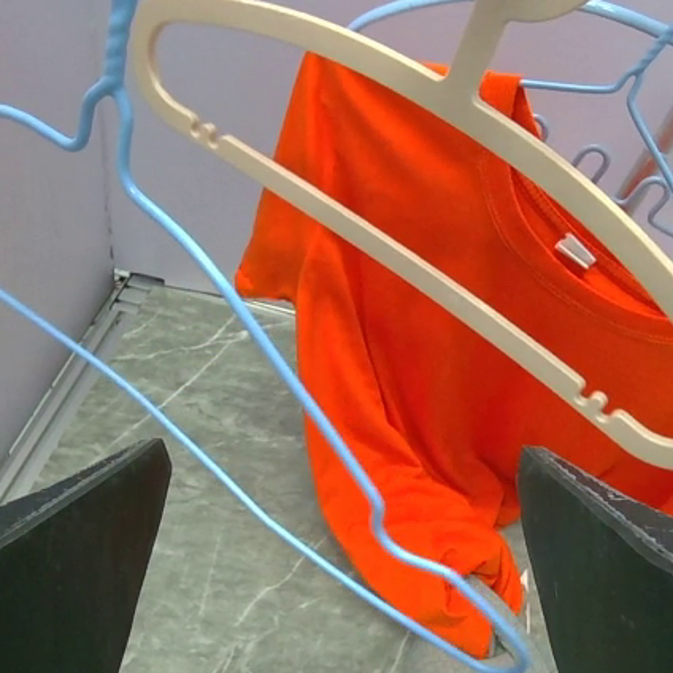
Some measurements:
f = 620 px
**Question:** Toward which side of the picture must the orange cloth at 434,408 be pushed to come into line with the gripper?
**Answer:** left

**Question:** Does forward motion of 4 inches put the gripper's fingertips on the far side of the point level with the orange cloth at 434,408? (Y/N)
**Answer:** N

